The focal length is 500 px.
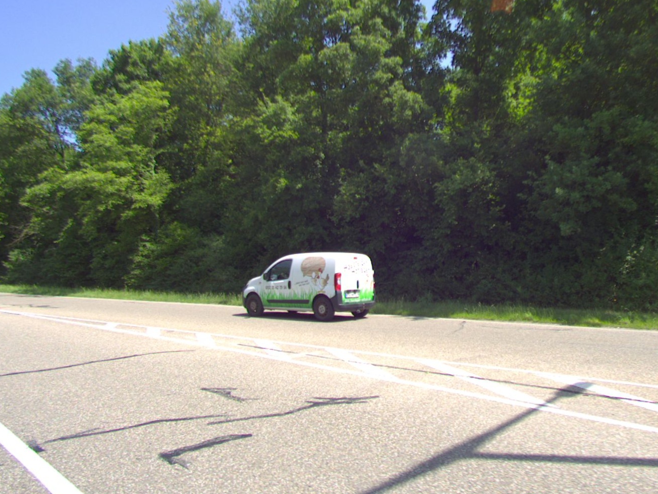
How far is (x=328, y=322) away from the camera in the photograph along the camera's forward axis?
1258cm

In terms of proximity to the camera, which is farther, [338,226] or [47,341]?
[338,226]

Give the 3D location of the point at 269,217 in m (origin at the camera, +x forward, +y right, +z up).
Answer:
(22.31, -2.53, 1.24)

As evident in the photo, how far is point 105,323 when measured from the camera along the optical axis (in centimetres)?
1329

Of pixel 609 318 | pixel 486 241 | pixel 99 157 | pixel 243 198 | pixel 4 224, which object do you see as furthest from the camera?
pixel 4 224

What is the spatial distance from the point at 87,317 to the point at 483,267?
41.7 feet

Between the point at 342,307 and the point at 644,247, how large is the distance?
908 cm

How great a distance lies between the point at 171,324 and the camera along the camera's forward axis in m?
12.8

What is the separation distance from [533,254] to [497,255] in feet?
5.29

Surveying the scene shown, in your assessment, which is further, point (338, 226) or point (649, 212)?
point (338, 226)

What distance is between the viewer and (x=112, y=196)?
28.7 m

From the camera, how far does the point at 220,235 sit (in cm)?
3182

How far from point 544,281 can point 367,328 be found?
677 centimetres

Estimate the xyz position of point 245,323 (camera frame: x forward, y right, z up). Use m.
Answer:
(12.73, -2.01, -1.83)

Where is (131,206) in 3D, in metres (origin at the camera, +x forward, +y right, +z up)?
(30.42, -11.29, 2.25)

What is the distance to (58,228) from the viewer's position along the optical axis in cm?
3645

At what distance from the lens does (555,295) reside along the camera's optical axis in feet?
48.8

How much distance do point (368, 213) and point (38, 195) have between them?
25.9 metres

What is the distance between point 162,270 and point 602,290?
2207 cm

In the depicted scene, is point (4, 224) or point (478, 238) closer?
point (478, 238)

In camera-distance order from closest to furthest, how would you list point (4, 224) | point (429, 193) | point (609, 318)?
point (609, 318) < point (429, 193) < point (4, 224)

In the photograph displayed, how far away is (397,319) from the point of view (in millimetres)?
12725

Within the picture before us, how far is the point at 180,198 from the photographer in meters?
36.2
